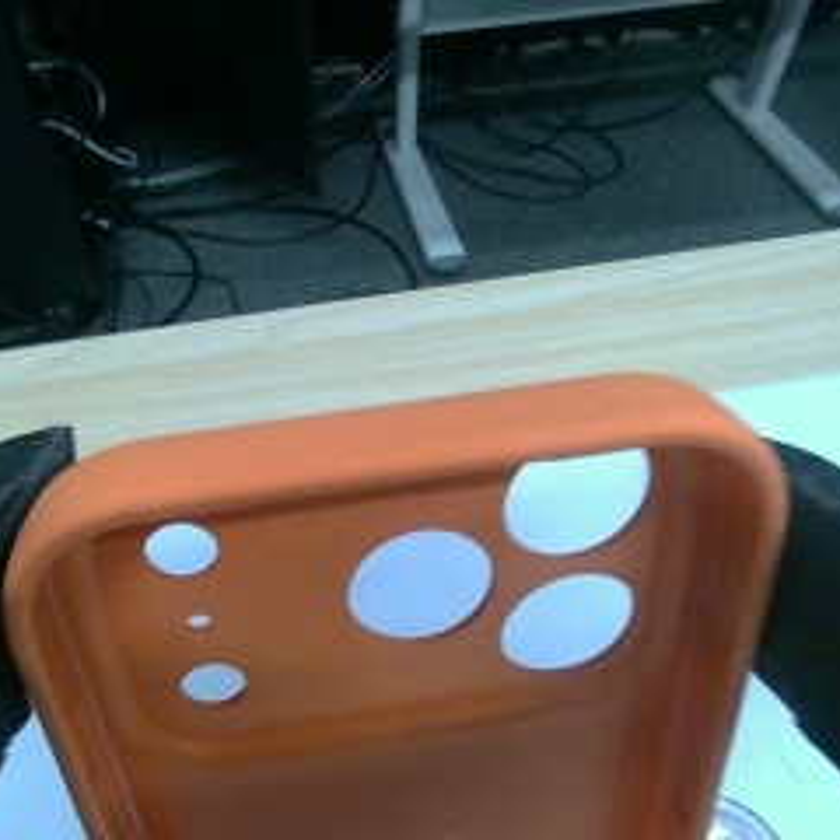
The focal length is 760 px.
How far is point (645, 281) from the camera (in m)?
0.330
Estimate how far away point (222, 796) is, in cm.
9.5
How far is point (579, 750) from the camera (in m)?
0.093
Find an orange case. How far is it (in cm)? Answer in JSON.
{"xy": [386, 736], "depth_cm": 9.1}
